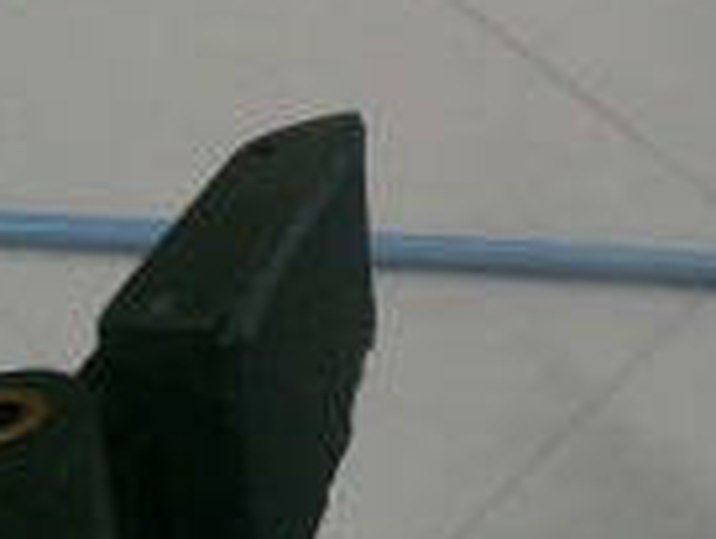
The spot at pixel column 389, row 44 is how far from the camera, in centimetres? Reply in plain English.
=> The range from the camera to the spot at pixel column 389, row 44 is 20.6 cm.
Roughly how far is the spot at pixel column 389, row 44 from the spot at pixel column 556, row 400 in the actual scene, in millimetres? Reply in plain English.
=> The straight-line distance between the spot at pixel column 389, row 44 and the spot at pixel column 556, row 400 is 75 mm.
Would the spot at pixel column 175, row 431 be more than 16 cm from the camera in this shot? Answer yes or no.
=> no
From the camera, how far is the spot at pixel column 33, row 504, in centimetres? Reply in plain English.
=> The spot at pixel column 33, row 504 sits 6.6 cm from the camera.
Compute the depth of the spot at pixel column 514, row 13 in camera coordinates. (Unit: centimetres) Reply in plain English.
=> Measured from the camera, the spot at pixel column 514, row 13 is 20.3 cm away.
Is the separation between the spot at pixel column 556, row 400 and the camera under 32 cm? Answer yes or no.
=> yes
